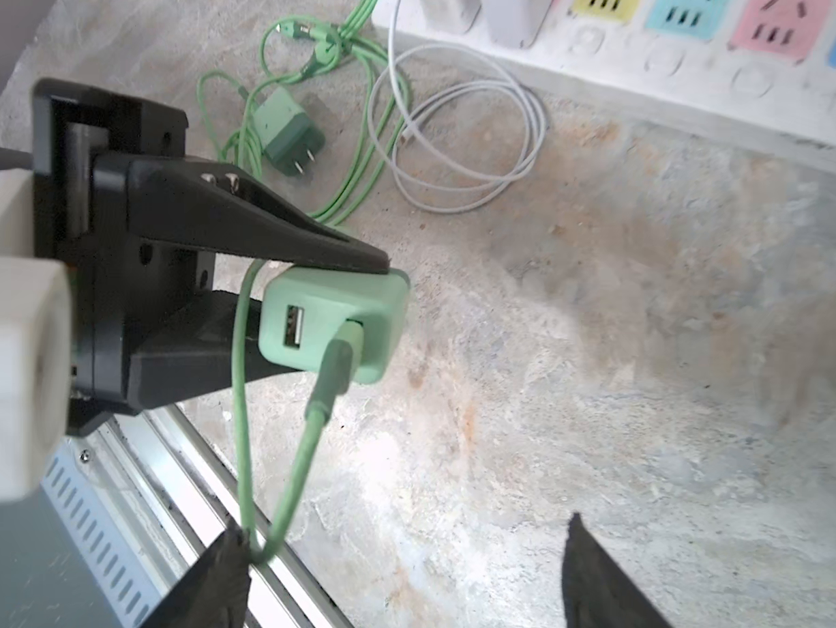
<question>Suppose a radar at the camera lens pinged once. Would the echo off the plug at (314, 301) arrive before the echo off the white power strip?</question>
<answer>Yes</answer>
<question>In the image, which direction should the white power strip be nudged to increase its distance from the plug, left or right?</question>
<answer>Right</answer>
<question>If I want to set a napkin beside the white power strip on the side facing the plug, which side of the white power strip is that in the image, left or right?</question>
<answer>Left</answer>
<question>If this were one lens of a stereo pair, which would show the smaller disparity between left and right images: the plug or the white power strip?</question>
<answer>The white power strip</answer>
